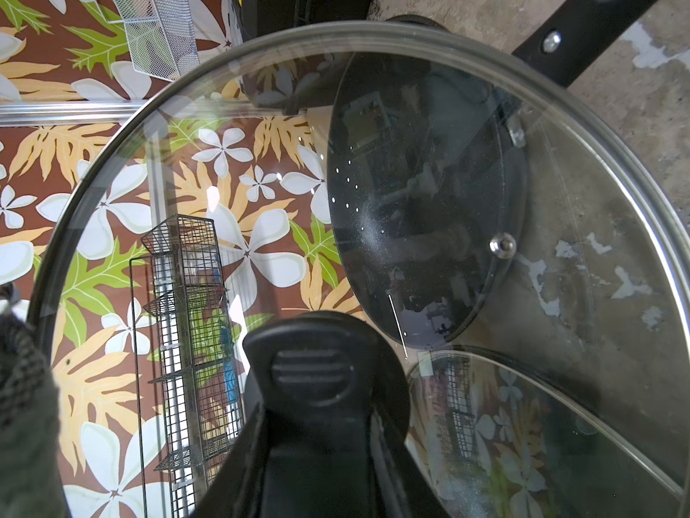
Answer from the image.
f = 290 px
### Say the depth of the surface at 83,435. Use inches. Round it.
About 18 inches.

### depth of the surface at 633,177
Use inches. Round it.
About 5 inches.

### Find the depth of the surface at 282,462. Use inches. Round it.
About 3 inches.

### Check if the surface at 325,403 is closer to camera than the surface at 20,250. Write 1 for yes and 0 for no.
1

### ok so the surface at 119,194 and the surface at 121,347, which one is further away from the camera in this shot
The surface at 119,194.

